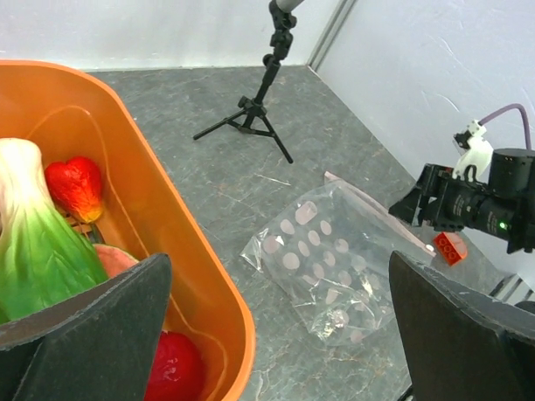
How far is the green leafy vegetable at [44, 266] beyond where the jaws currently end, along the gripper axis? approx. 10 centimetres
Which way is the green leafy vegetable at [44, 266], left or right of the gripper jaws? left
